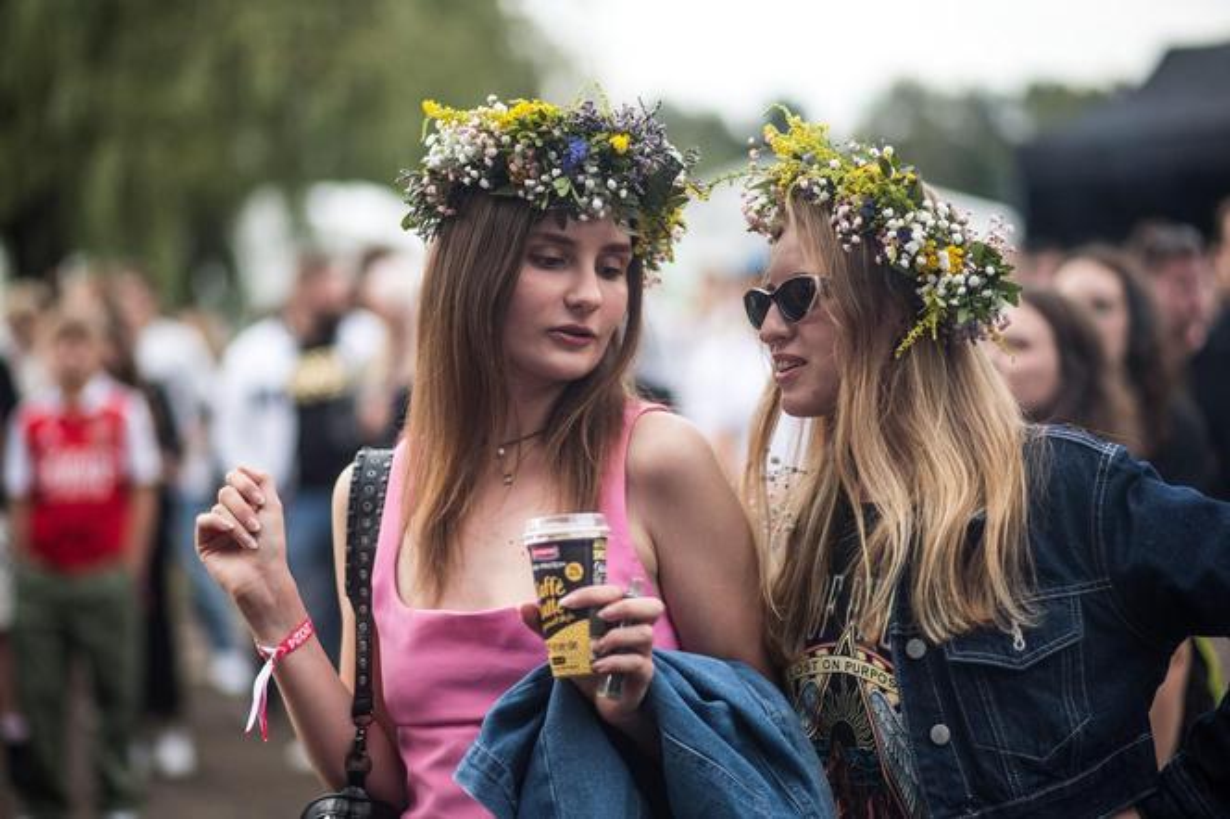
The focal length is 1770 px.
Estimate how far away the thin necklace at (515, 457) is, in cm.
343.2
